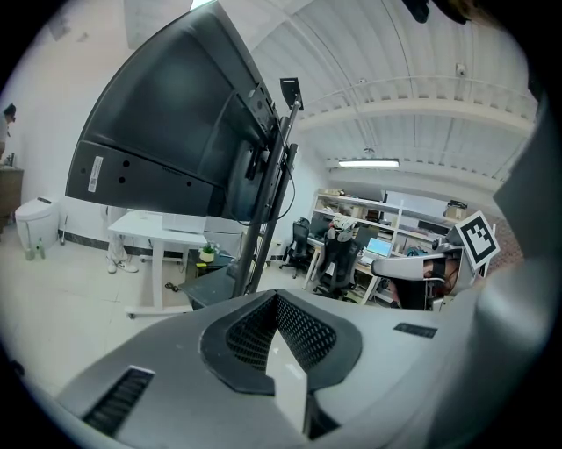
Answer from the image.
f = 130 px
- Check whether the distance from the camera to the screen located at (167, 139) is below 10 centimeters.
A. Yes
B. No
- B
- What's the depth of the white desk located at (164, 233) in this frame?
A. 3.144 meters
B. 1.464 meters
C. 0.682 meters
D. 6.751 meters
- C
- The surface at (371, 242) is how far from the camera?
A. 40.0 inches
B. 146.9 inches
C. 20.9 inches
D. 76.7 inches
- D
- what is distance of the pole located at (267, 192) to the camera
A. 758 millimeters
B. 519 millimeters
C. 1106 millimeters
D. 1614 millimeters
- B
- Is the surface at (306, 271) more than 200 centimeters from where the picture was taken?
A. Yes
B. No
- A
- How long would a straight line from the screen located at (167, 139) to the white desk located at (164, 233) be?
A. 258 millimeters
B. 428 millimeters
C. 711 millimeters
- C
